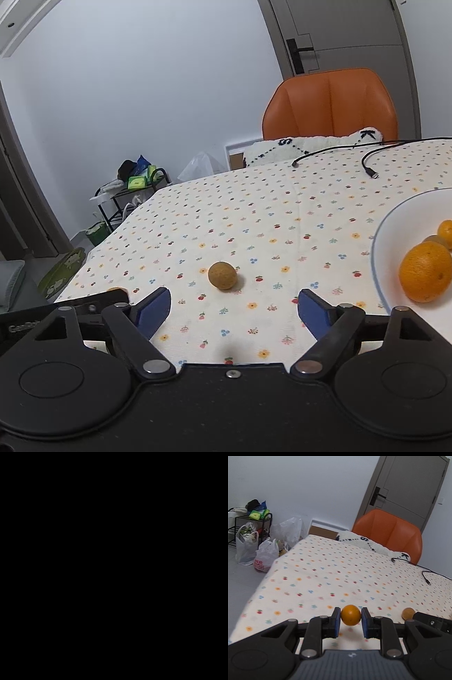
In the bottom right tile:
Tell me the distance between the camera and the floral tablecloth seen at (333, 578). Use m. A rough figure will do. Format: JSON
Answer: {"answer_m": 0.3}
Which is further into the scene, the point at (253, 572) or the point at (450, 568)? Format: JSON
Answer: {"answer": "point at (253, 572)"}
Any idea how far the floral tablecloth seen at (333, 578) is from the point at (285, 518) (m)? A rough figure will do. Format: JSON
Answer: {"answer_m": 1.6}
Using depth, how far is the point at (253, 572) from the point at (349, 492) (m)? A rough figure will do. Format: JSON
Answer: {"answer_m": 1.4}
distance from camera to the point at (439, 511) (m)? A rough figure will do. Format: JSON
Answer: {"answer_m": 1.4}
How far from the point at (268, 574) is the point at (252, 487) (m)? A rough figure will do. Format: JSON
Answer: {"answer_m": 1.9}
